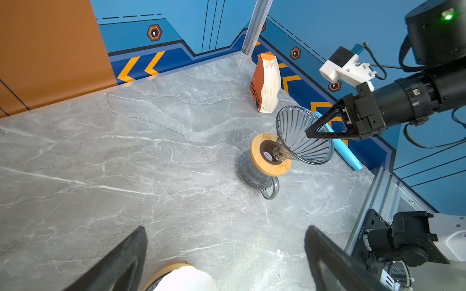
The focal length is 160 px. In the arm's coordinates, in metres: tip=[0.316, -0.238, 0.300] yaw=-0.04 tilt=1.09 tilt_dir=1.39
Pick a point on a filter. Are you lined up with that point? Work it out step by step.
Filter: at (186, 279)
Spot straight below the gripper: (188, 256)
Offset right in the picture ≈ -0.011 m
Offset up in the picture ≈ -0.024 m
Picture right, in the arm's axes = (cos(yaw), sin(yaw)) = (cos(-0.04), sin(-0.04)) = (0.999, -0.040)
Picture up, in the arm's axes = (-sin(yaw), cos(yaw)) = (0.040, 0.999)
Move = offset right × picture right + offset up × picture up = -0.011 × (0.999, -0.040) + (-0.024) × (0.040, 0.999) = (-0.012, -0.024) m
Target = tip + move = (0.316, -0.238) + (-0.012, -0.024) = (0.304, -0.262) m
Length of the move = √((-0.012)² + (-0.024)²) = 0.027 m
Lined up (within 0.02 m)? 0.027 ≥ 0.02, so no
